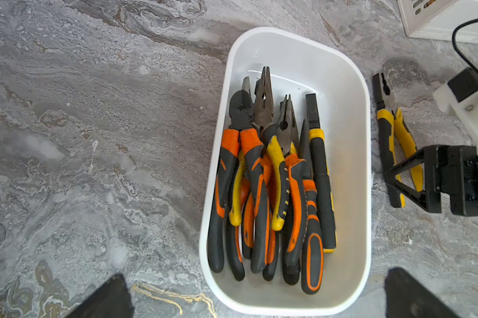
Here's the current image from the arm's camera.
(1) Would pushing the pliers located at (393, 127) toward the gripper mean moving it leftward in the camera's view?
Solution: yes
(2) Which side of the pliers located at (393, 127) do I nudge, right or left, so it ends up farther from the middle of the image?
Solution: left
